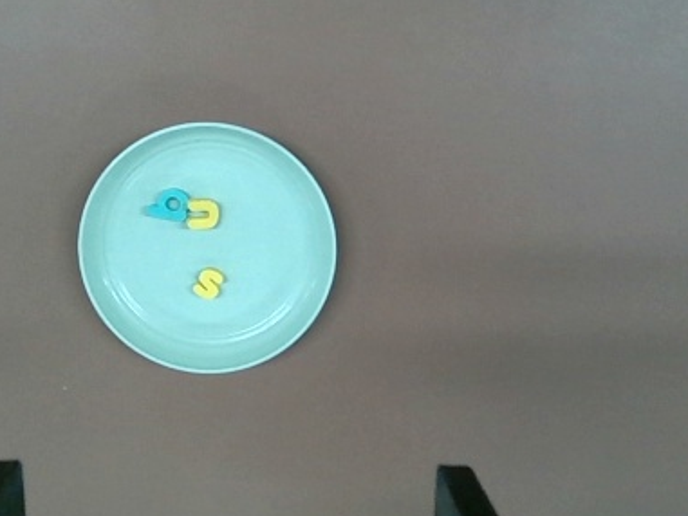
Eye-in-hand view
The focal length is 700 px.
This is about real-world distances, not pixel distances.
- distance between point (452,451) and point (526,2): 37 cm
- more remote of point (452,451) and point (526,2): Point (452,451)
- lens-to-point (40,18) distance: 50 cm
